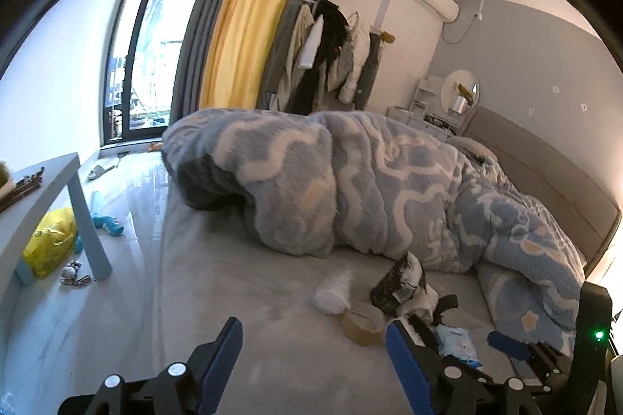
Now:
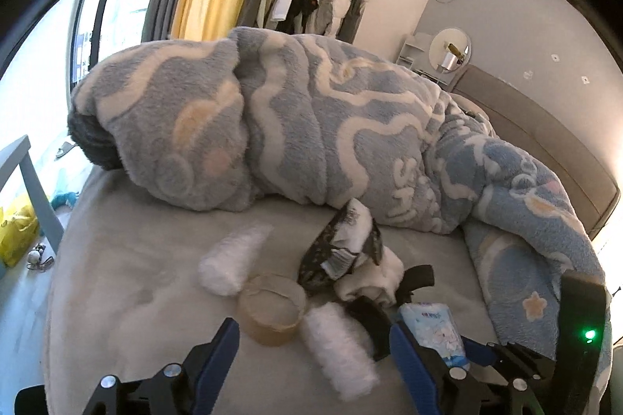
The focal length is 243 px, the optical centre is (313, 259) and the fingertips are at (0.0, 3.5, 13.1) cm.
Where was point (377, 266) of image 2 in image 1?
[425, 294]
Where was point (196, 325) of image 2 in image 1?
[317, 333]
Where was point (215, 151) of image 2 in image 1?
[322, 216]
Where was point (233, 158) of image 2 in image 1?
[329, 220]
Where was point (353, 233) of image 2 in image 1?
[413, 274]
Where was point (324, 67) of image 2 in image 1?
[380, 148]
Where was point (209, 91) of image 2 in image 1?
[323, 173]
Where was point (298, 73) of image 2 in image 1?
[368, 156]
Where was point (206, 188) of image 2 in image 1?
[309, 240]
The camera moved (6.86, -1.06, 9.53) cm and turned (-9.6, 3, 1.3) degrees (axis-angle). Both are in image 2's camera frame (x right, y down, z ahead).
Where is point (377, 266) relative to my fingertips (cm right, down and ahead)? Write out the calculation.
In image 1: (425, 294)
Lens distortion: too large to triangulate
Depth ≈ 18.1 cm
Right of the camera ≈ 4.9 cm
Down from the camera ≈ 0.6 cm
Offset = (right, down, depth) - fingertips = (4.9, 0.6, 18.1) - (0.0, 3.5, 13.1) = (4.9, -2.9, 5.0) cm
Between the fingers? no
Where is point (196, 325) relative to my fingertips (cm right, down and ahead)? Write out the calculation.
In image 1: (317, 333)
Lens distortion: too large to triangulate
Depth ≈ 14.1 cm
Right of the camera ≈ -7.6 cm
Down from the camera ≈ 4.3 cm
Offset = (right, down, depth) - fingertips = (-7.6, 4.3, 14.1) - (0.0, 3.5, 13.1) = (-7.6, 0.8, 1.0) cm
Between the fingers? no
